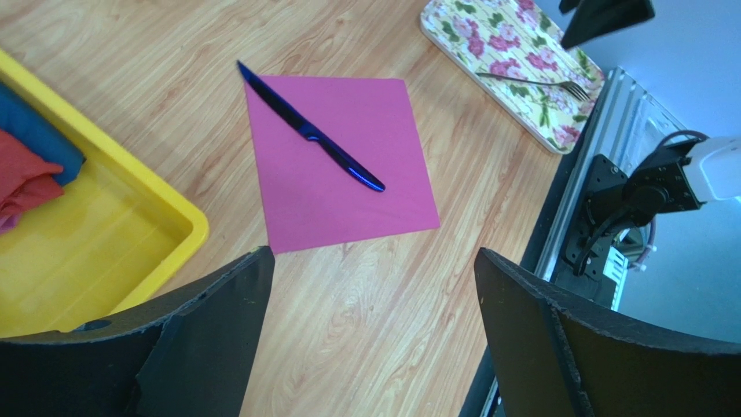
Say whether the arm needs to shift left or right to align with the dark blue knife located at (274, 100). Reply in plain English. -> Left.
tool tip to the yellow bin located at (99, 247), distance please
No need to be exact. Reply in plain English. -> Around 30cm, I'd say.
How far ahead, along the approach direction, is the dark blue knife from the gripper fingers? No need to be exact. Reply in plain English. -> Estimated 28cm.
